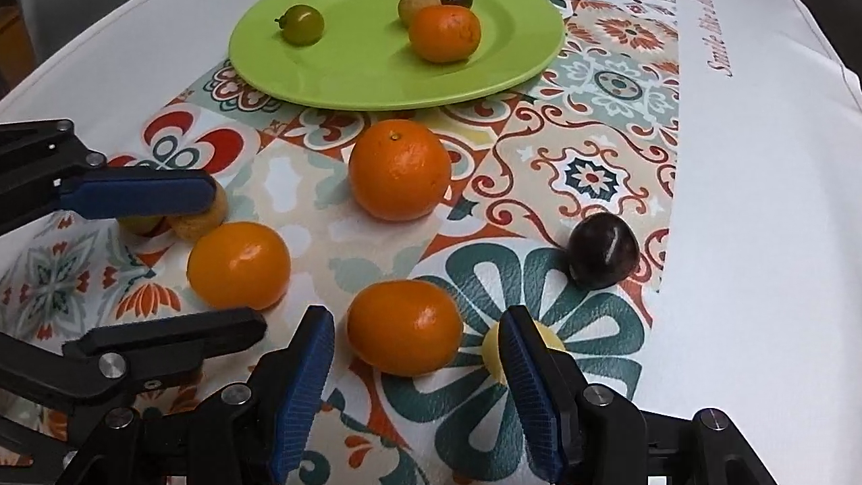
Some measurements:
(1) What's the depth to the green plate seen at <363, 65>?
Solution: 236 mm.
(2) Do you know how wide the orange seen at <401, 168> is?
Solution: 38 mm.
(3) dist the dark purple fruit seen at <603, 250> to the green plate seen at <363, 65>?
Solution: 171 mm.
